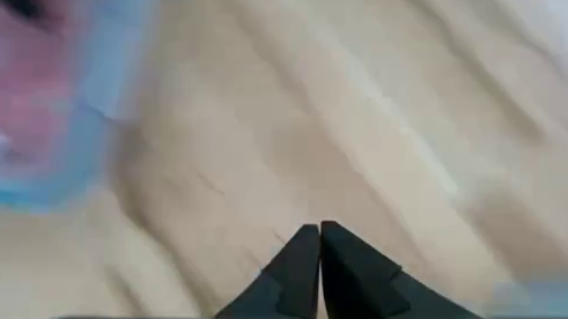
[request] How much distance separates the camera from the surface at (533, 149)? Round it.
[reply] 26cm
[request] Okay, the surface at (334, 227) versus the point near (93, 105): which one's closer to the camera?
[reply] the surface at (334, 227)
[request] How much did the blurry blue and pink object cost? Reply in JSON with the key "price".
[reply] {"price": "can't tell from the photo"}
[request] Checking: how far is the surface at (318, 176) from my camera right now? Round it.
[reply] 25cm
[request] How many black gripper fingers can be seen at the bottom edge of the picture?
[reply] Two
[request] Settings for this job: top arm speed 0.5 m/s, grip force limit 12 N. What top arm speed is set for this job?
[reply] The top arm speed is set to 0.5 m/s.
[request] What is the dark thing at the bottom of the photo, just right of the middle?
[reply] The gripper's fingers
